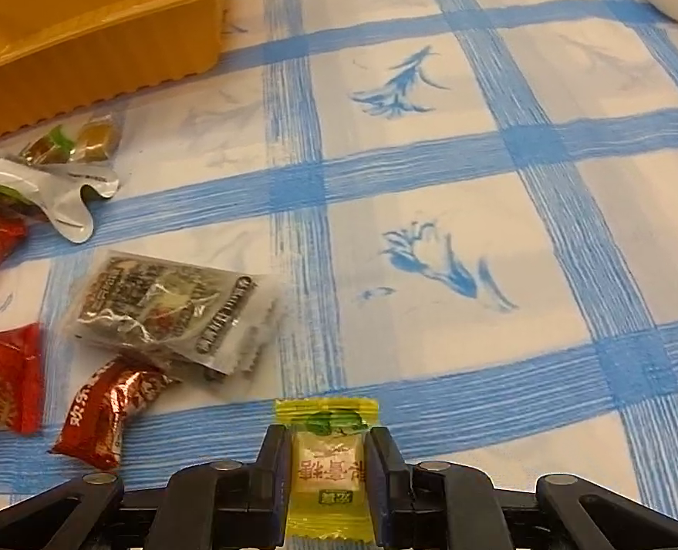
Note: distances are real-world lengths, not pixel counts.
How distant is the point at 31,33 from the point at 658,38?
495mm

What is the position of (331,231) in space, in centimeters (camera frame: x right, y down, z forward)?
(-0.3, -1.8, 23.9)

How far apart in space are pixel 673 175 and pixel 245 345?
0.664 ft

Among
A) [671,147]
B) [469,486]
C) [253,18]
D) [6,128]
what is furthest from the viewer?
[253,18]

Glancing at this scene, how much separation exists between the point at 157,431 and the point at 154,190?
0.13m

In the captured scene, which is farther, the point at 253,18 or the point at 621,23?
the point at 253,18

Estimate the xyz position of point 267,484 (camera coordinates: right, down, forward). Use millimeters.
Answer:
(-12, 36, 95)

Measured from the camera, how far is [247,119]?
296mm

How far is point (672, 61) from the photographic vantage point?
0.28 meters

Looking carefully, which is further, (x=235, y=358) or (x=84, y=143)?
(x=84, y=143)

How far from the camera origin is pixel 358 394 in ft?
0.64

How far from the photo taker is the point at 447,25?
32.5cm

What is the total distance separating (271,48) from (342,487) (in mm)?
283

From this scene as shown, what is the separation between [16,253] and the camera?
0.27 metres

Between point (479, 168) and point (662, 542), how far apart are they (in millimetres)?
202

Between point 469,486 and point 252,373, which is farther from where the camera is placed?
point 252,373

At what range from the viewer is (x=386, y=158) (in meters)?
0.26

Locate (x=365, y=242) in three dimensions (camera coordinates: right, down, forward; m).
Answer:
(0.011, -0.013, 0.232)

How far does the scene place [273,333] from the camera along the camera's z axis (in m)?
0.21

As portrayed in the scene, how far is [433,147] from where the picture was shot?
261mm

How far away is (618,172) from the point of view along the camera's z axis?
23.6 cm

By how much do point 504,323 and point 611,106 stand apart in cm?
14.5

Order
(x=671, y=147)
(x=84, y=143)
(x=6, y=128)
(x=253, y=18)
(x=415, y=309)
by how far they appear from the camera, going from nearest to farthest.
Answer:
(x=415, y=309) → (x=671, y=147) → (x=84, y=143) → (x=6, y=128) → (x=253, y=18)
